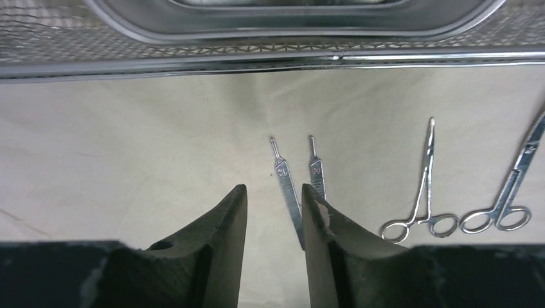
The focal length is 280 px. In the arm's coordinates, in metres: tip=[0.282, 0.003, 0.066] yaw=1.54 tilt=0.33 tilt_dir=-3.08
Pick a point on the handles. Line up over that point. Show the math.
Handles: pixel (286, 187)
Where the gripper would land: (275, 143)
Gap right in the image ≈ 0.007 m
Gap up in the image ≈ -0.041 m
Image right, in the arm's axes = (cos(yaw), sin(yaw)) = (cos(1.54), sin(1.54)) = (0.031, 1.000)
Image up, in the arm's axes = (-sin(yaw), cos(yaw)) = (-1.000, 0.031)
Move = gap right × image right + gap up × image up = 0.007 × (0.031, 1.000) + (-0.041) × (-1.000, 0.031) = (0.041, 0.006) m
Goal = tip + move = (0.282, 0.003) + (0.041, 0.006) = (0.323, 0.009) m
Length of the move = √(0.041² + 0.006²) = 0.041 m
Already lined up (within 0.02 m)? 0.041 ≥ 0.02, so no
